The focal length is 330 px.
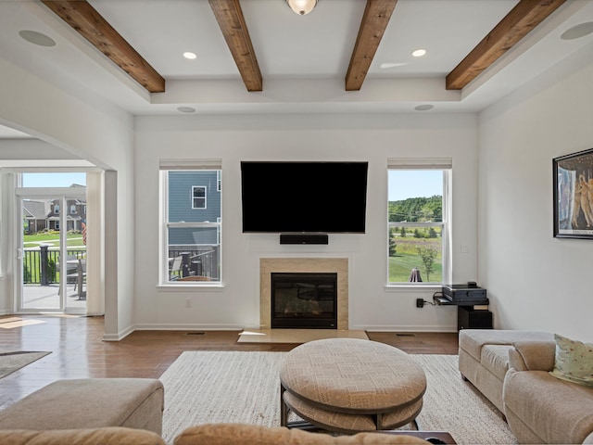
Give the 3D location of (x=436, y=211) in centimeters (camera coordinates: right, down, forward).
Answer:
(186, -14, 441)

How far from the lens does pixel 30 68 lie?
272 centimetres

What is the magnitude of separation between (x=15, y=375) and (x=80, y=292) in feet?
8.20

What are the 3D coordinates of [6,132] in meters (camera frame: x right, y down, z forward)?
(-3.97, -1.24, 4.56)

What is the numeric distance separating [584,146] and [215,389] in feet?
11.8

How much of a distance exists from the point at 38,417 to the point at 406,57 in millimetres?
3784

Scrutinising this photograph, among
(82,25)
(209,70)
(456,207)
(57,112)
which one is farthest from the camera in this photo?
(456,207)

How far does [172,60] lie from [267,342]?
3.19m

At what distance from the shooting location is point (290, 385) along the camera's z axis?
6.34 feet

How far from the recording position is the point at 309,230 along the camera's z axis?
13.7ft

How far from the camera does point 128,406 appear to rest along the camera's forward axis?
62.6 inches

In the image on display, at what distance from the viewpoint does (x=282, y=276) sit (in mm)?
4320

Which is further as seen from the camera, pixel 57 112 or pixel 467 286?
pixel 467 286

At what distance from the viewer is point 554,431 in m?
1.68

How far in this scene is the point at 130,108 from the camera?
4.07 metres

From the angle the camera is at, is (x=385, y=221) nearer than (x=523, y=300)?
No

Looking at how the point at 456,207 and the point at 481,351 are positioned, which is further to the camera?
the point at 456,207

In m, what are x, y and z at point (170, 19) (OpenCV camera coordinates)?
(-0.99, -1.61, 2.63)

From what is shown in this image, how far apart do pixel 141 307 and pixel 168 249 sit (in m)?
0.82

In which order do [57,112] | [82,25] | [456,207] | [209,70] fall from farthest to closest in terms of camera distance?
[456,207]
[209,70]
[57,112]
[82,25]

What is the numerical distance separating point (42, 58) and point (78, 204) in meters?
3.19

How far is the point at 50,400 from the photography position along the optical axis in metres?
1.61

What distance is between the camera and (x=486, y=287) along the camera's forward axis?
4.07 m
